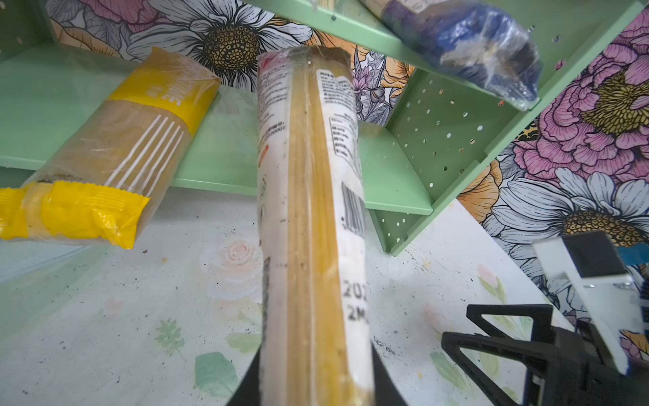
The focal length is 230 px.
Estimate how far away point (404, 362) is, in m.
0.295
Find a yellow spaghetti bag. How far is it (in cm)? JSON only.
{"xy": [93, 195], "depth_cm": 13.5}
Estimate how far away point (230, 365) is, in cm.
23.7
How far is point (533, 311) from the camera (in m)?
0.243
